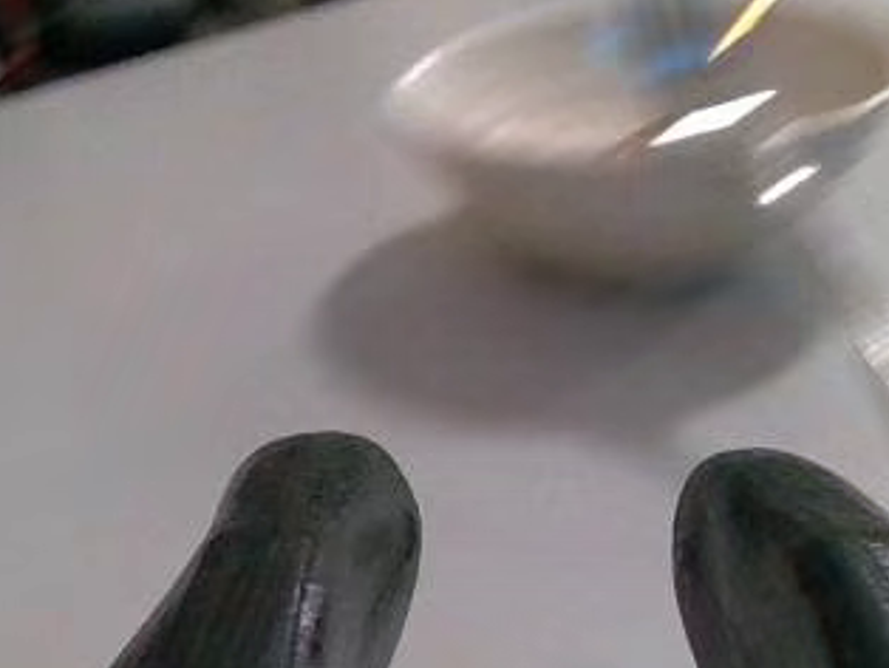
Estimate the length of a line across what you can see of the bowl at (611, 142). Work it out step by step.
True size ≈ 13.2 cm
Opposite edges: (397, 140), (864, 146)
Size in pixels = √((864 − 397)² + (146 − 140)²) = 467 px
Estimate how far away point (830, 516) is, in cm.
8.1
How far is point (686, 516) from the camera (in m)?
0.105
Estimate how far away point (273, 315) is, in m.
0.378
